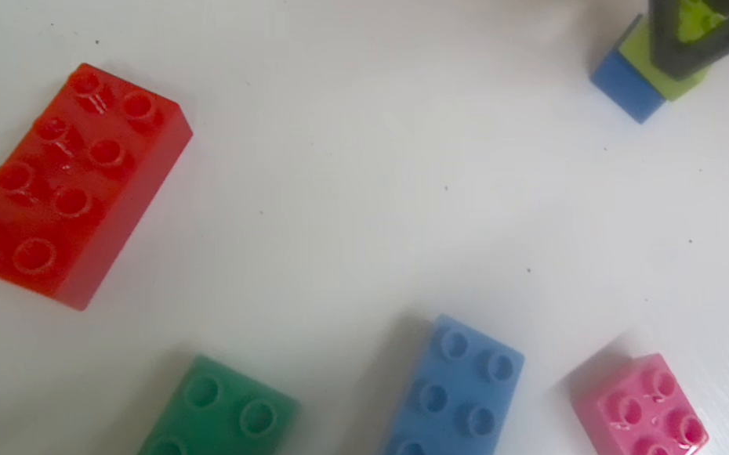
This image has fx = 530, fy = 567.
What's the depth to pixel 644,260 in millimeters? Leave out the unit.
Answer:
196
Depth of the pink brick at pixel 642,423 from the viewer in millimeters? Leave out the unit.
Answer:
159
Which is nearer to the camera, would you say: pixel 462,330 or pixel 161,45?
Answer:
pixel 462,330
Based on this photo, what's the distance between the pink brick at pixel 642,423 and pixel 161,45 in millimeters? Leave out the unit.
Answer:
210
What's the distance to pixel 537,166 from the camera position in millimeters? Leave out the unit.
Answer:
205
Can you measure pixel 537,166 to pixel 207,283 in millimeters? Leave out the unit.
Answer:
127
I'd like to know how much farther pixel 447,68 is than pixel 207,283 from where the camera is. (Unit: millimeters) Leave out the unit.
Answer:
28
Let me know the depth of pixel 150,262. (Unit: millimeters) Leave out the unit.
Answer:
188
